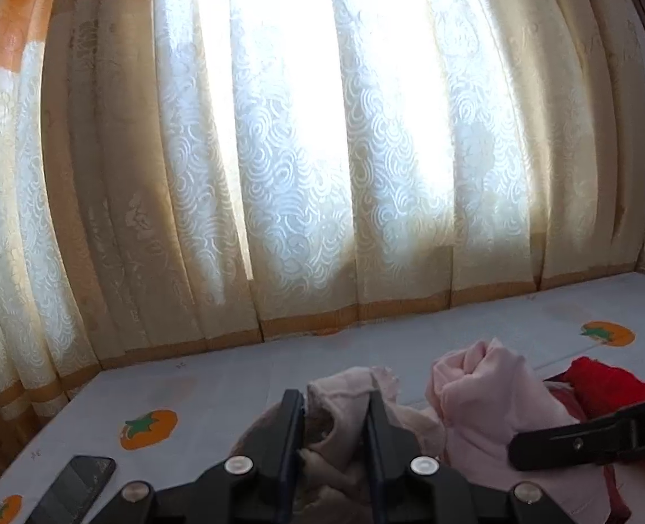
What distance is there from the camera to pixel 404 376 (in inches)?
14.50

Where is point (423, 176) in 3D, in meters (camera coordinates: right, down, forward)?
(0.150, -0.132, 0.490)

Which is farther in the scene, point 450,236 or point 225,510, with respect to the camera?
point 450,236

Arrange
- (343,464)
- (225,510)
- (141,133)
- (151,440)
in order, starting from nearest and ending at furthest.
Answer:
1. (225,510)
2. (343,464)
3. (151,440)
4. (141,133)

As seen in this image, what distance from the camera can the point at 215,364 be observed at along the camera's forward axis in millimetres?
490

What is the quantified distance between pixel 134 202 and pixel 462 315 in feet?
1.762

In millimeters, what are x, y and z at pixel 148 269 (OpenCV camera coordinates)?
(-272, 4, 490)

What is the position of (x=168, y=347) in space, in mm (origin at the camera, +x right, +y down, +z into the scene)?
(-266, 140, 536)

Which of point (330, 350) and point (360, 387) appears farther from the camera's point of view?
point (330, 350)

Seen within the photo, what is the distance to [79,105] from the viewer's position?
40.7cm

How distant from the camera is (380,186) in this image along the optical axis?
1.598 ft

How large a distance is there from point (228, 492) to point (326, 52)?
523 mm

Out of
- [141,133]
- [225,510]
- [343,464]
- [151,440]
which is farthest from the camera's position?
[141,133]

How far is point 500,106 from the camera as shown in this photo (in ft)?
1.551

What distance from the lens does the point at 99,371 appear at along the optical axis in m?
0.534

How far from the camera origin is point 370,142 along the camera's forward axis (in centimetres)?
47.1

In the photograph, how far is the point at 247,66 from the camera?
0.432m

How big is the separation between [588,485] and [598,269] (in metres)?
0.648

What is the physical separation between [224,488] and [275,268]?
1.489 feet

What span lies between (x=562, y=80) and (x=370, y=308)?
0.545 meters

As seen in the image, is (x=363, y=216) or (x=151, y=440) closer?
(x=151, y=440)

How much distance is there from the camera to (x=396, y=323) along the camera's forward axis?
53.0 centimetres

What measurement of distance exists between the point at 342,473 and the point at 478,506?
0.148ft
